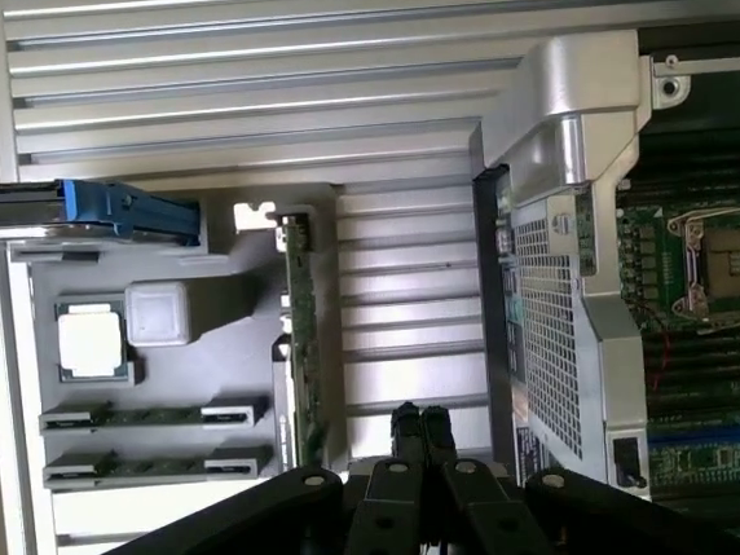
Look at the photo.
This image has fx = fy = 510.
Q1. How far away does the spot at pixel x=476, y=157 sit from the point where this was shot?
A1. 33 centimeters

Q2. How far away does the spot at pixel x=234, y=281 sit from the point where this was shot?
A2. 32 centimeters

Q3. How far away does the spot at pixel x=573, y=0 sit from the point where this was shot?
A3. 35 centimeters

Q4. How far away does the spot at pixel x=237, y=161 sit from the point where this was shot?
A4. 36 centimeters

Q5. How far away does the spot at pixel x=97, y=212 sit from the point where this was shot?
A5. 21 centimeters

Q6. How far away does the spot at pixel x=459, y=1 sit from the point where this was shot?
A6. 35 centimeters

